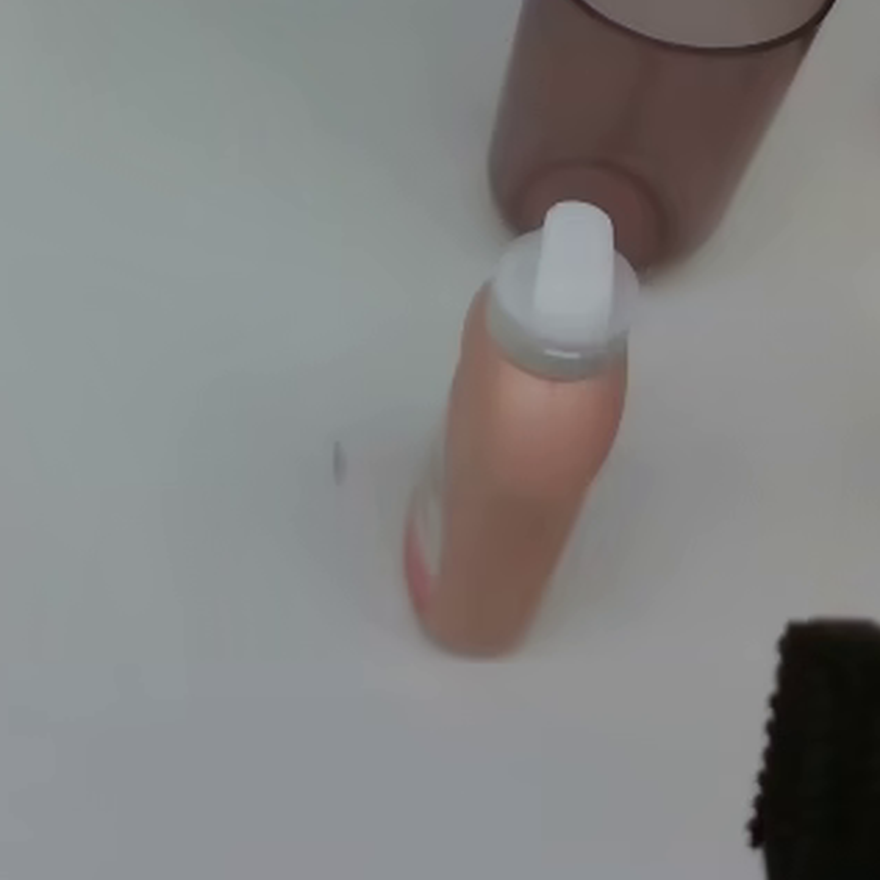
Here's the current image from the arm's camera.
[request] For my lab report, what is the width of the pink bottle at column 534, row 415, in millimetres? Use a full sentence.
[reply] The pink bottle at column 534, row 415 measures 32 mm across.
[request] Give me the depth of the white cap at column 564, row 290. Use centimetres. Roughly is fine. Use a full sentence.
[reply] The white cap at column 564, row 290 lies at roughly 32 cm from the camera.
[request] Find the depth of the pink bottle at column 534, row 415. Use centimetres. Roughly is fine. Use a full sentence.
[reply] The camera sees the pink bottle at column 534, row 415 at a depth of 33 cm.
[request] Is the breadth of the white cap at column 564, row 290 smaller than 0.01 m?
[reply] no
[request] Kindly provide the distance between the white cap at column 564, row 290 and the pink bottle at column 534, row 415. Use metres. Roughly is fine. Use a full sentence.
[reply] As the crow flies, the white cap at column 564, row 290 to the pink bottle at column 534, row 415 is 0.03 m.
